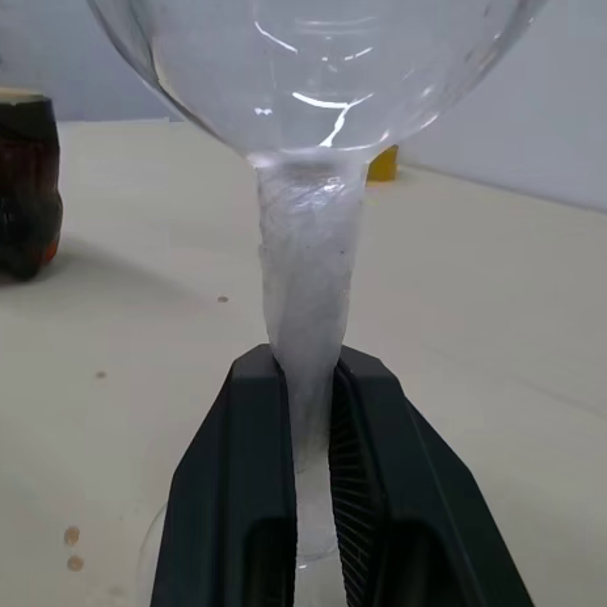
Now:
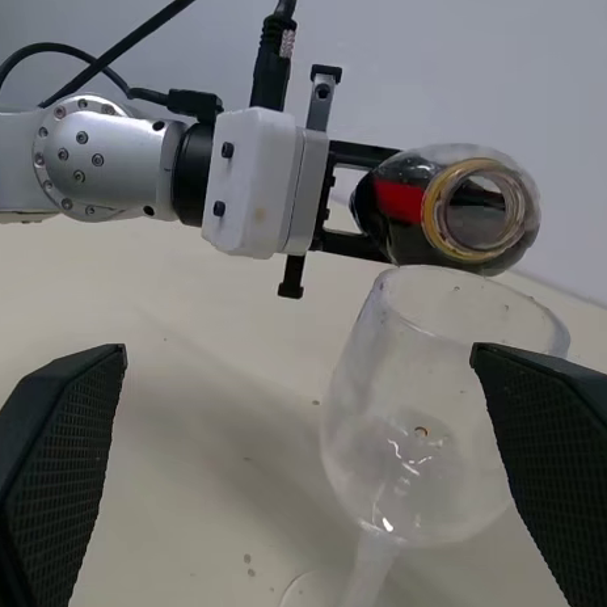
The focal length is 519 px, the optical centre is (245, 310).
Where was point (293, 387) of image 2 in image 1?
[205, 285]
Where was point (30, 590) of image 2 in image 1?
on the gripper
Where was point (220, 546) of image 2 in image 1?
[43, 537]
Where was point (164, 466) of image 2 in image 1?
out of view
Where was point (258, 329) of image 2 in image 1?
[158, 226]
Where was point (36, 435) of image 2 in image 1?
on the gripper
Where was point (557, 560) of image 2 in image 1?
on the gripper
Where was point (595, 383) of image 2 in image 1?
on the gripper
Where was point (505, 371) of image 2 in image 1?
on the gripper
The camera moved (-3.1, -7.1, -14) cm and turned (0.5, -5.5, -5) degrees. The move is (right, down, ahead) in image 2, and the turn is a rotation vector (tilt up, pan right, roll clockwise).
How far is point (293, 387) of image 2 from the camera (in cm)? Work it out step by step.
Same point in image 1: (205, 285)
Lens distortion: small
With the camera's turn undone = (205, 285) rotated by (-0.5, 5.5, 5) degrees = (257, 288)
Shift in y = 288 - 387 = -99 px
Pixels from centre = 288 - 310 = -22 px
Depth = (focal length · move down - pixels from centre · move ahead) / shift = (519 · (-7.1) - (-22) · (-14)) / (-99) = (-3684.9 - 308) / (-99) = -3992.9 / (-99) = 40.3 cm
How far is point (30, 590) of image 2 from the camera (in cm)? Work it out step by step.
Same point in image 1: it moves with the camera, so can't triangulate
Depth ≈ 6.4 cm
